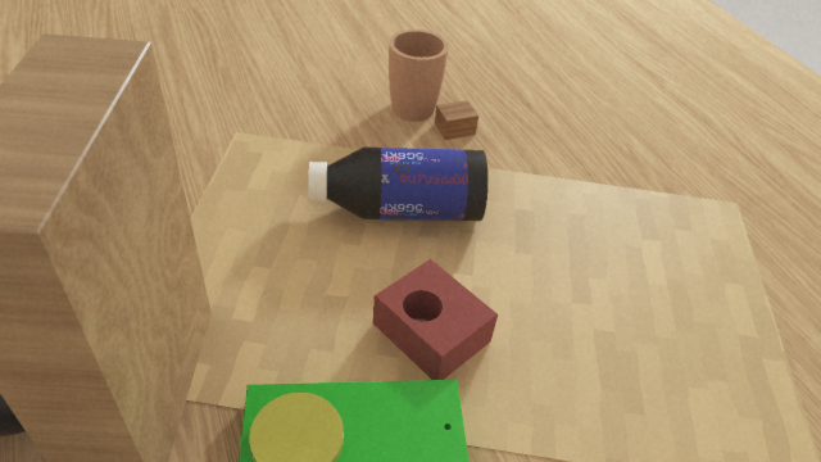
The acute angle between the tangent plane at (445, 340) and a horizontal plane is 0 degrees.
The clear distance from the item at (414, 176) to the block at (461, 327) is 5.2 cm.
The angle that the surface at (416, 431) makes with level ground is 0 degrees.
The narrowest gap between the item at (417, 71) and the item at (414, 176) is 8.8 cm.
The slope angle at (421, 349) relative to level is 89 degrees.
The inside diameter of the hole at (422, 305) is 2.5 cm.
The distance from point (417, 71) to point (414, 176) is 13.1 cm.
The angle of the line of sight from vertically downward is 45 degrees.
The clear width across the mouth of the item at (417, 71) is 4.4 cm.
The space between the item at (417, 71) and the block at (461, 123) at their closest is 0.6 cm.
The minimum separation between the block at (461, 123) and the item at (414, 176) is 6.6 cm.
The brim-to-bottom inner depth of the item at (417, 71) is 6.6 cm.
